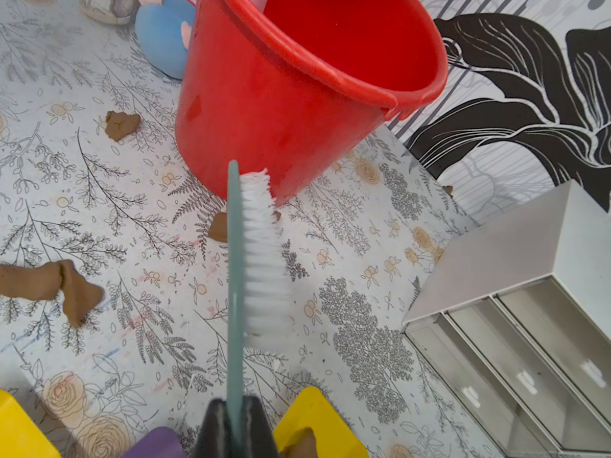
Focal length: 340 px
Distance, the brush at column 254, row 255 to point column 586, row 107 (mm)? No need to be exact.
About 534 millimetres

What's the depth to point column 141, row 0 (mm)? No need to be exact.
About 308 millimetres

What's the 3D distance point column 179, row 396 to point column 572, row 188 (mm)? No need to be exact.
About 417 millimetres

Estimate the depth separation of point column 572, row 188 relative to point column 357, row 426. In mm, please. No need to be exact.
About 83 millimetres

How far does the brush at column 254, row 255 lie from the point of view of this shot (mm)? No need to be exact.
About 117 millimetres

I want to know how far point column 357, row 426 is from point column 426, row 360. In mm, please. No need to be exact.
About 112 millimetres

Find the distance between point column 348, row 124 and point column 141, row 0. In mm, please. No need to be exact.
About 242 millimetres

